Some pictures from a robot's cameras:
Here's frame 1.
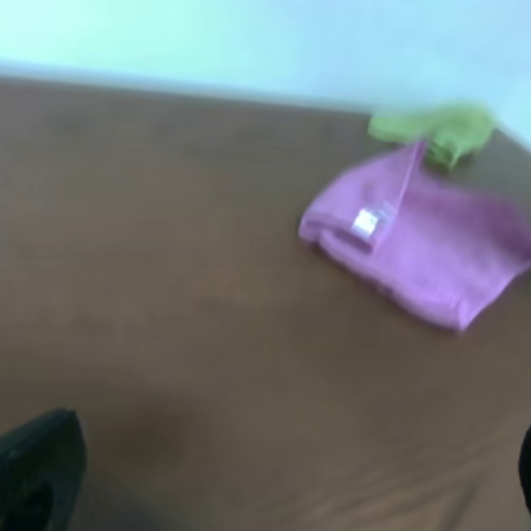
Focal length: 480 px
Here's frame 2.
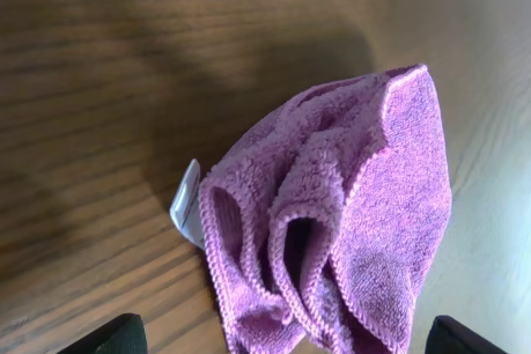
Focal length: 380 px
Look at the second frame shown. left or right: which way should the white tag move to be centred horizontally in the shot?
right
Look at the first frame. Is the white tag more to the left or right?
right
